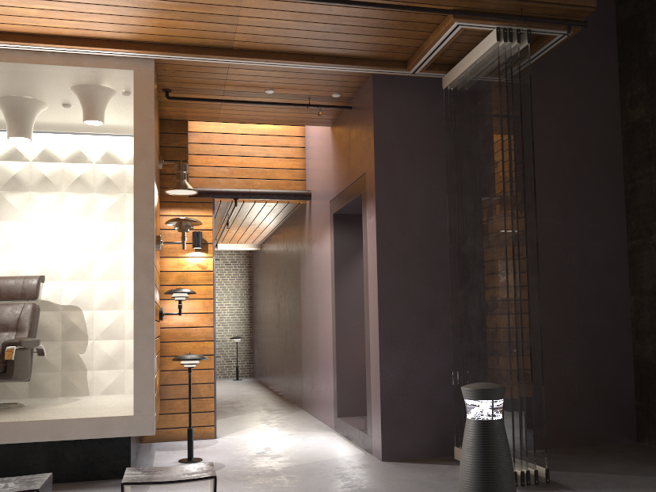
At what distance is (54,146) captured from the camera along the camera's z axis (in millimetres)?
6575

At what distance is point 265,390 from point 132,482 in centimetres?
832

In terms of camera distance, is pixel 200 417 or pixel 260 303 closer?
pixel 200 417

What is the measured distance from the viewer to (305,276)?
858 centimetres

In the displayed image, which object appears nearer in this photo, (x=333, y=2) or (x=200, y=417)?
(x=333, y=2)

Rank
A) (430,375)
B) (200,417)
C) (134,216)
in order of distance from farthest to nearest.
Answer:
(200,417) → (430,375) → (134,216)

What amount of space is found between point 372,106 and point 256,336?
8.85 metres

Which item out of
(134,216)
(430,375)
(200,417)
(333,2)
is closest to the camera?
(333,2)

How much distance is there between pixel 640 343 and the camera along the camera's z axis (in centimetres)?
581

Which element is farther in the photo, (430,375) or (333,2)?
(430,375)

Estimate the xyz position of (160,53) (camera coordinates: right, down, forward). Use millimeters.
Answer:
(-1181, -1357, 5052)

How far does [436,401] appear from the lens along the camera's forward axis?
18.0 feet

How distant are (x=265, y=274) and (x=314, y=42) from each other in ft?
25.1

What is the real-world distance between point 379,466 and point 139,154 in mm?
2876

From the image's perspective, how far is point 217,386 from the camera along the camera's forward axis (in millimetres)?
12439

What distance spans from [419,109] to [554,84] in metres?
1.26

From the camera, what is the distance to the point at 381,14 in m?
4.60

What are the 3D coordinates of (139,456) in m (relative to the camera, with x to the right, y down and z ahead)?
(-1.57, 1.76, 5.84)

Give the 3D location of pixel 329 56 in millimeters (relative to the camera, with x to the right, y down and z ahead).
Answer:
(17, -1411, 5295)

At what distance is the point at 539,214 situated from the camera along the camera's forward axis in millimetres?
5862

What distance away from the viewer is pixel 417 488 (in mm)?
4449

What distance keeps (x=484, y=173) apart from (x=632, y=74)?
85.2 inches

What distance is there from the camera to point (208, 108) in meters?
6.54
